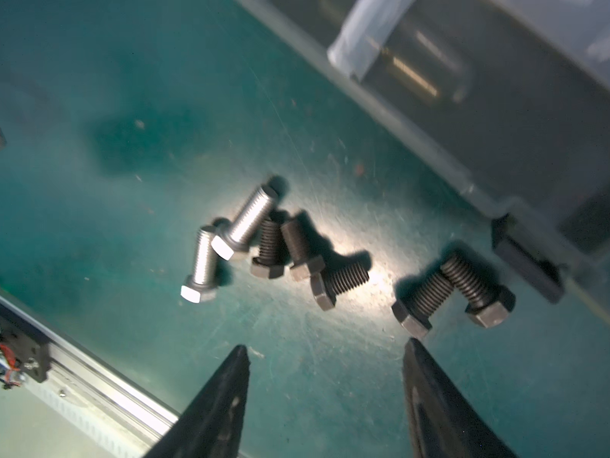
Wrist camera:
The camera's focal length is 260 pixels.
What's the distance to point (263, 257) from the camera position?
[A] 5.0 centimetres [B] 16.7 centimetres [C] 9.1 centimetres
[B] 16.7 centimetres

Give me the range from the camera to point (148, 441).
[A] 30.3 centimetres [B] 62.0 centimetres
[A] 30.3 centimetres

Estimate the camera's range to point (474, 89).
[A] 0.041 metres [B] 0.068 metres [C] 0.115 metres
[C] 0.115 metres

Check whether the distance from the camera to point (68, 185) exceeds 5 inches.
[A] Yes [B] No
[A] Yes

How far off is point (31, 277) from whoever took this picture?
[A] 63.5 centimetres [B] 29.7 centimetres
[B] 29.7 centimetres

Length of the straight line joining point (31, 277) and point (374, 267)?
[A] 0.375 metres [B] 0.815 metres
[A] 0.375 metres

